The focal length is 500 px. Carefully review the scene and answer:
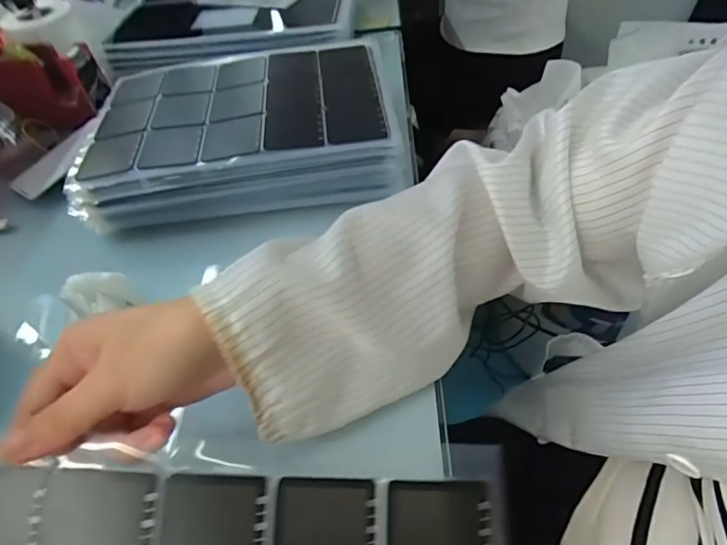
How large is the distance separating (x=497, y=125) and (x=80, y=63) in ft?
2.100

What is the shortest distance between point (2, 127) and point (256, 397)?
0.472 meters

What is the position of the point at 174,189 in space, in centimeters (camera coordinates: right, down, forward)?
(-15.7, -6.9, 41.2)

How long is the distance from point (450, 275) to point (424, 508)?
12.4 cm

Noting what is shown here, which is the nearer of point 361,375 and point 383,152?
point 361,375

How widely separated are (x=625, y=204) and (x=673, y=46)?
0.786 metres

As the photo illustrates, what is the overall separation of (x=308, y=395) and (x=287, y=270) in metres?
0.069

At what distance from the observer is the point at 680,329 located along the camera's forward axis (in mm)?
283

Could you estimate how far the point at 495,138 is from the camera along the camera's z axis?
34.11 inches

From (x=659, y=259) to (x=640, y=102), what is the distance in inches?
3.45

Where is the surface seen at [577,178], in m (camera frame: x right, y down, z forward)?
(0.126, -0.055, 0.291)

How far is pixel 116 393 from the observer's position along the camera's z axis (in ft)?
0.772

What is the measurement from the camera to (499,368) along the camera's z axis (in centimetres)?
107.8

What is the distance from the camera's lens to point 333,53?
1.749 ft

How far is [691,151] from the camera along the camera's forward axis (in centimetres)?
23.8

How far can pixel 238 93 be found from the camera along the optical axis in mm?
472

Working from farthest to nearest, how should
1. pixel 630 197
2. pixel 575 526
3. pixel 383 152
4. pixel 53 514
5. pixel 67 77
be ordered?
pixel 67 77 > pixel 383 152 > pixel 575 526 > pixel 630 197 > pixel 53 514

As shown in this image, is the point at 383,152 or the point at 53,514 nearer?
the point at 53,514

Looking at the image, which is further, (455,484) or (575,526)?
(575,526)

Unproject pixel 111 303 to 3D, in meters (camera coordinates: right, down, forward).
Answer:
(-0.182, 0.022, 0.357)

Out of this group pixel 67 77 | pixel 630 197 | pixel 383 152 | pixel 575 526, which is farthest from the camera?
pixel 67 77

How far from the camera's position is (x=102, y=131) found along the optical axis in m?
0.462

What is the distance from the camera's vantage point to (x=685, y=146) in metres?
0.241
